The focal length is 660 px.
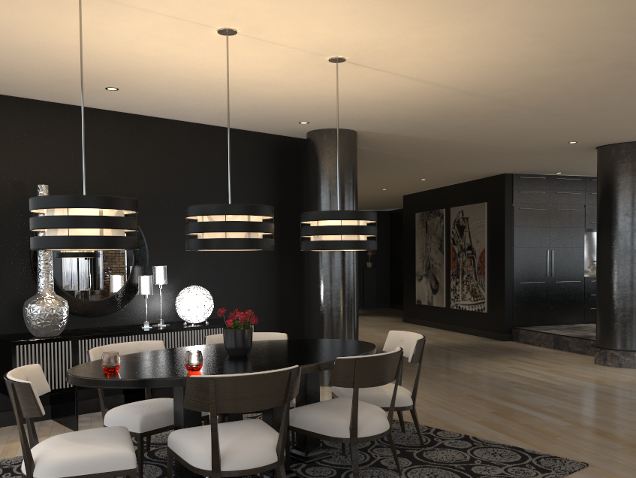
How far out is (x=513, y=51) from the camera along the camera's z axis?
4.56 meters

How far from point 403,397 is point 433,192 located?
8.93 metres

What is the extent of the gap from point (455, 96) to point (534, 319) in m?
6.25

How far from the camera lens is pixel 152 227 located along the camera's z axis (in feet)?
20.8

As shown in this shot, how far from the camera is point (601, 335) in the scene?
27.1 ft

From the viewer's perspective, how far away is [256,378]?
3183mm

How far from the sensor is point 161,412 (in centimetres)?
398

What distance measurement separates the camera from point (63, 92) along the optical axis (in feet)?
18.0

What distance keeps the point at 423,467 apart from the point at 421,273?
31.0 feet

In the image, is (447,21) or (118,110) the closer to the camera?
(447,21)

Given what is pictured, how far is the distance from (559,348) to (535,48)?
6.33 metres

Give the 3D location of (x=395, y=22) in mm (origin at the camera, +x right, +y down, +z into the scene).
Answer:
(453, -1261, 3996)

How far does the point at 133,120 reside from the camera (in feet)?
20.6

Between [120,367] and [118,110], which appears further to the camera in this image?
[118,110]

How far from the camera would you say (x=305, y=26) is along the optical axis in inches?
159

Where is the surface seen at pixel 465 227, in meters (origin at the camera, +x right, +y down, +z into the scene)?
(2.63, -0.20, 11.93)

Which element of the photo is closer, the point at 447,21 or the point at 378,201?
the point at 447,21

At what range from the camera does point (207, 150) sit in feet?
22.3

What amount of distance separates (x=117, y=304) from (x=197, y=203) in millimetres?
1308

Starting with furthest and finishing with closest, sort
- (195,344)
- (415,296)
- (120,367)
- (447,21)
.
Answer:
(415,296)
(195,344)
(447,21)
(120,367)

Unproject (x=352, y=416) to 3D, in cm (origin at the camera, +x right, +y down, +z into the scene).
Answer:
(20, 102, 374)

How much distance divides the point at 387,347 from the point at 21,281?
10.2 ft

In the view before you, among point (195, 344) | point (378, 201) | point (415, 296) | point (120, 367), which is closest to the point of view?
point (120, 367)
